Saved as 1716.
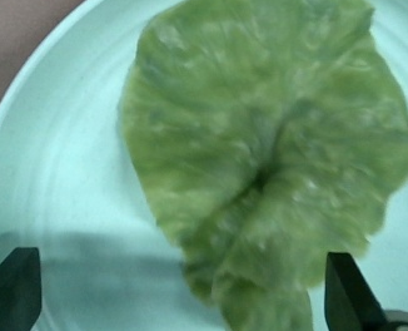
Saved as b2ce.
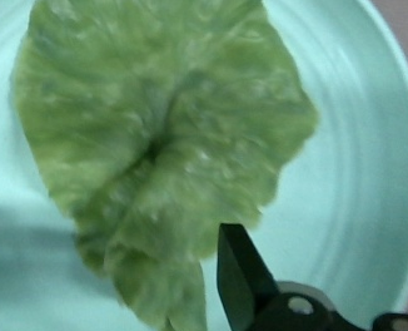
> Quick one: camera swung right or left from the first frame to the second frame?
right
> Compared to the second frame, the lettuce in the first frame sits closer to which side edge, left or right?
right
